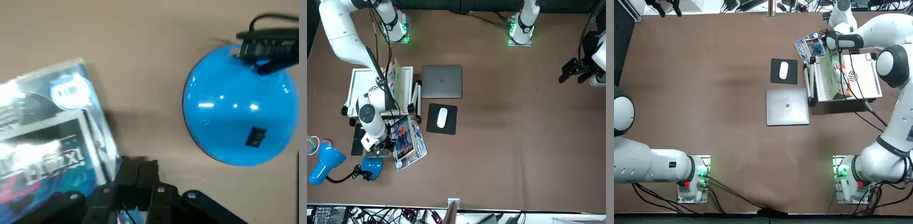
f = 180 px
Operator: Estimate the camera's range to the small black switch at (x=255, y=137). A rough figure will do. Say it as you would aloud.
Robot: one hundred eighty-five millimetres
Operator: Estimate the camera's range to point (x=80, y=124). A rough figure will do. Say it as you would aloud.
Robot: one hundred sixty-nine millimetres
Operator: Estimate the camera's range to point (x=144, y=93). A rough figure will do. Say it as you would aloud.
Robot: one hundred ninety-five millimetres
Operator: Estimate the camera's range to point (x=185, y=21). A rough figure will do. Say it as you would aloud.
Robot: two hundred seven millimetres
Operator: Estimate the camera's range to point (x=247, y=192). A rough figure will do. Say it as you would aloud.
Robot: two hundred five millimetres
Operator: Estimate the camera's range to point (x=1, y=133). A rough figure will do. Say it as you would aloud.
Robot: one hundred forty-six millimetres
